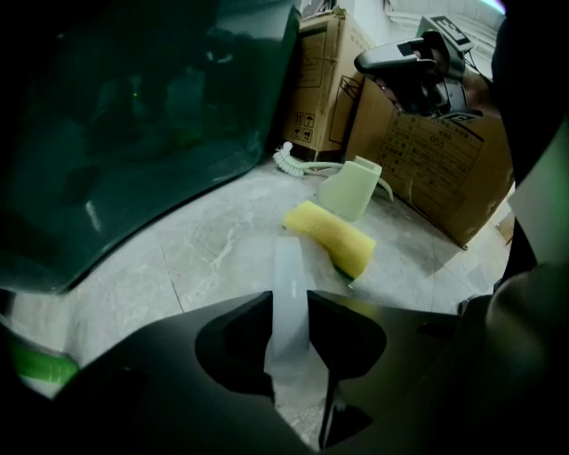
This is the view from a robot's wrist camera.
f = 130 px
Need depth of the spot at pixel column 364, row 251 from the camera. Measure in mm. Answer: Roughly 165 millimetres.
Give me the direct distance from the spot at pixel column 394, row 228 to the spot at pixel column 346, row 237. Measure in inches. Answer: Roughly 7.7 inches in a straight line.
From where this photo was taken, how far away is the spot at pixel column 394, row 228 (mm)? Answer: Approximately 265 millimetres.
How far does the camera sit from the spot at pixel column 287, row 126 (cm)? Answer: About 42.1 centimetres from the camera.
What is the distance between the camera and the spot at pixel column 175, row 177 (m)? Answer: Its depth is about 0.194 metres.
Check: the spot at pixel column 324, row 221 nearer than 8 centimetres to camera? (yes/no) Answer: no
